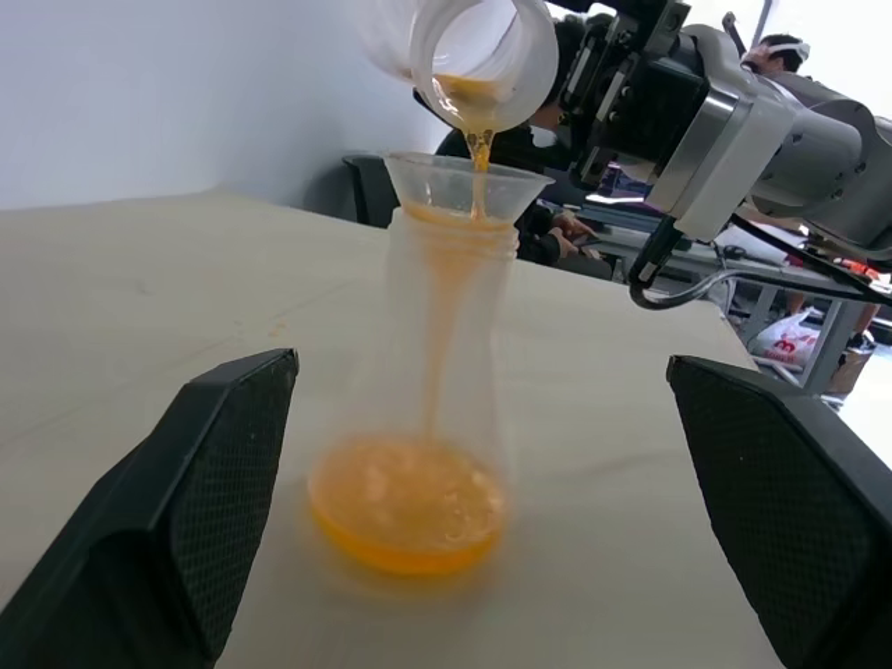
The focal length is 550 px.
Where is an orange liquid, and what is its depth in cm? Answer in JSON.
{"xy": [443, 514], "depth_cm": 23.1}
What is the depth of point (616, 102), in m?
0.194
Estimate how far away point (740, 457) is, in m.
0.076
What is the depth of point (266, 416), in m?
0.084
